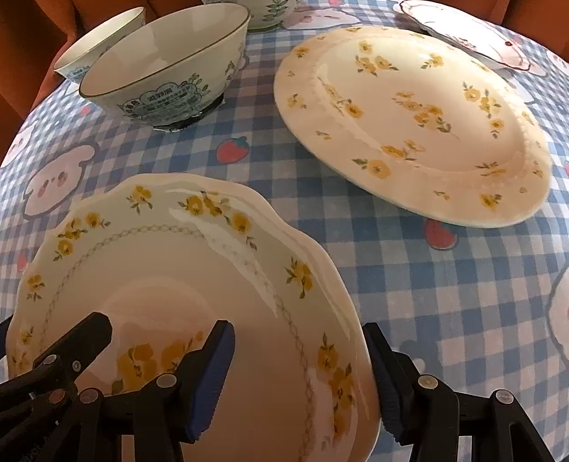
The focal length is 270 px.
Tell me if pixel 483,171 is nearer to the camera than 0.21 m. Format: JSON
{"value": true}
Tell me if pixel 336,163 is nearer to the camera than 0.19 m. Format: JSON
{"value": true}
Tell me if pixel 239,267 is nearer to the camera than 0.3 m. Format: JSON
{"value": true}
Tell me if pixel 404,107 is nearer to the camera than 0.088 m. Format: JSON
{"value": false}
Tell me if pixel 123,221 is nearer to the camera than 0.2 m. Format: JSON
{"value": true}
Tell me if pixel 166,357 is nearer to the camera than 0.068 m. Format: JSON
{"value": false}
